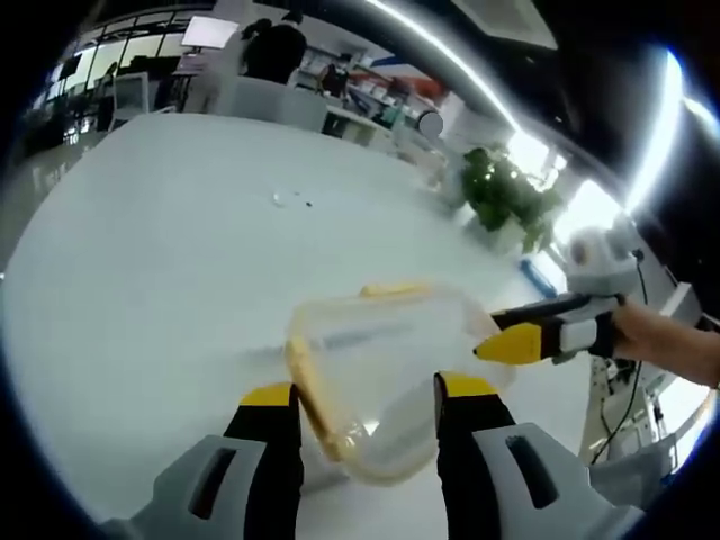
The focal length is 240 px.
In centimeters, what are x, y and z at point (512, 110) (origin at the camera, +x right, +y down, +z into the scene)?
(302.6, -334.9, 345.2)

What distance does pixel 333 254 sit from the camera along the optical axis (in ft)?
0.957

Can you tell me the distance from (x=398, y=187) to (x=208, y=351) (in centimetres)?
63.7

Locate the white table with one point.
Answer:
[146, 294]

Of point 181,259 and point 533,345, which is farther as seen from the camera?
point 181,259

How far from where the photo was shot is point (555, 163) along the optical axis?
1534mm

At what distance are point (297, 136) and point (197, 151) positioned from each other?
396 millimetres

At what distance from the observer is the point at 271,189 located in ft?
1.126

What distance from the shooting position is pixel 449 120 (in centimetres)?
468.9

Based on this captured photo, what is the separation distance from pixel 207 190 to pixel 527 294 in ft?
2.402

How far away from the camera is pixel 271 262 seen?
0.235 metres

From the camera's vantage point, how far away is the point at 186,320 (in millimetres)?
147

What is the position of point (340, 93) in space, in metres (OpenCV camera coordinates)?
(-0.423, -2.766, 2.965)

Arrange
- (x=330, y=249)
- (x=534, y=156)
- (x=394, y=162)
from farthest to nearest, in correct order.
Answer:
(x=534, y=156) → (x=394, y=162) → (x=330, y=249)

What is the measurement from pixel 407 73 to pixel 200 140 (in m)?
5.316

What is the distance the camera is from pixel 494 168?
0.555 m

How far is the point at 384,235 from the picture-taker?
0.388 m

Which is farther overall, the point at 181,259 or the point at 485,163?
the point at 485,163
